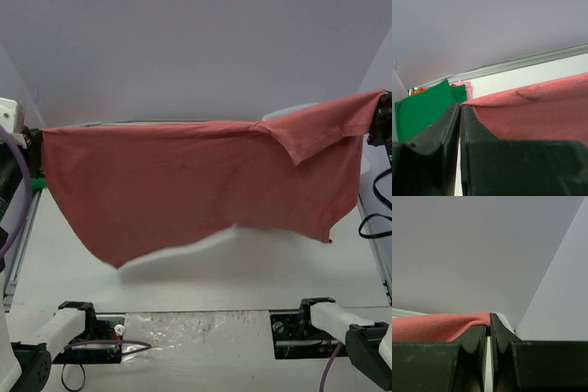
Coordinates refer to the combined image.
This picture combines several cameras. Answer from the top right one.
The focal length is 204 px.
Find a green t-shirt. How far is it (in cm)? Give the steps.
Location: (427, 112)
Edges: (395, 124), (463, 84)
Apparent size = sqrt((463 - 395)**2 + (124 - 84)**2) = 79 px
Actual size ~ 28.4 cm
Distance = focal length * actual size / apparent size = 204 * 28.4 / 79 = 73.3 cm
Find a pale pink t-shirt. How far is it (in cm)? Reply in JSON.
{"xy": [466, 87], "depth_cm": 78.8}
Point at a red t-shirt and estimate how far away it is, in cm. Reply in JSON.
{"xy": [564, 128], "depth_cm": 16.9}
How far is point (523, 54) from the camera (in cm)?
85.2
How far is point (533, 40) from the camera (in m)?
0.800
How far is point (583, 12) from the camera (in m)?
0.735
